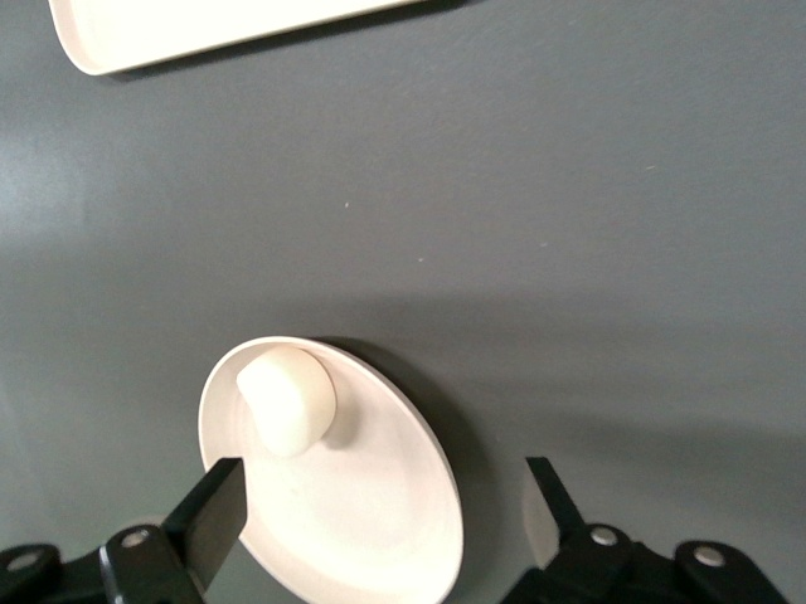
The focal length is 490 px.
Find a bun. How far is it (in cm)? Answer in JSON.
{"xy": [286, 399], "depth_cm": 28.2}
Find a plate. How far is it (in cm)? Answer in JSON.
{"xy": [365, 505], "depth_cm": 32.1}
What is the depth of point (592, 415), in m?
0.239
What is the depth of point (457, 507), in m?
0.270
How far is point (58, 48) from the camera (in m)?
0.336
